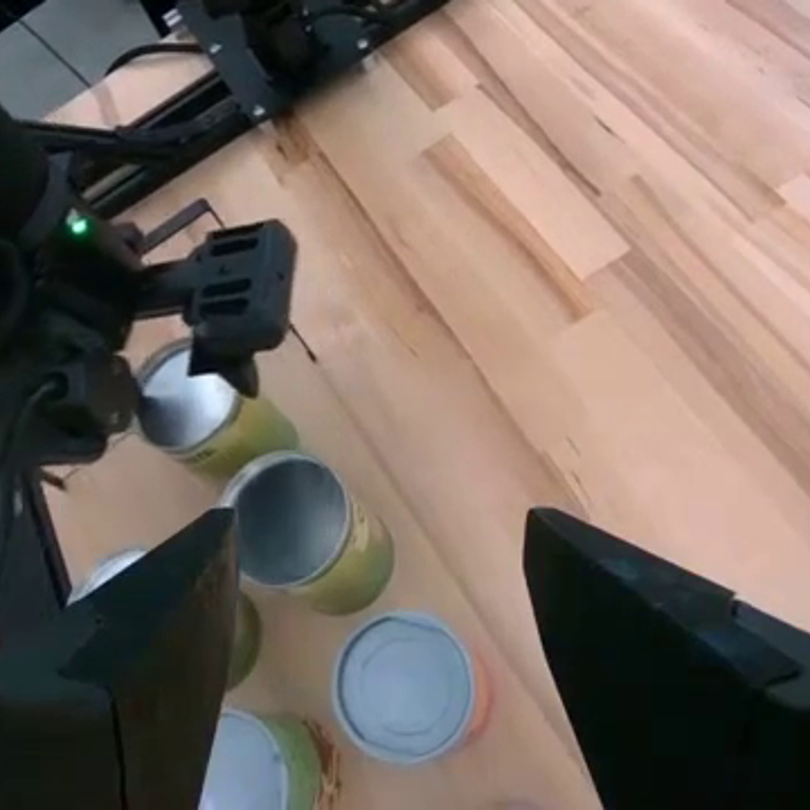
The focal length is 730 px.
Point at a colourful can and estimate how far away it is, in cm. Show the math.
Pixel: (410, 678)
Endpoints: (352, 635), (463, 746)
Span in pixels = √((463 − 352)² + (746 − 635)²) = 157 px
Real span ≈ 6.8 cm
Distance = focal length × real span / span in pixels = 730 × 6.8 / 157 = 31.6 cm
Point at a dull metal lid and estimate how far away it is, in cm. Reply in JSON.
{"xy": [185, 406], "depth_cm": 39.9}
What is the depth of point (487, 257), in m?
0.541
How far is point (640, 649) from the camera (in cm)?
7.5
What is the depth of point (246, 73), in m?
0.668
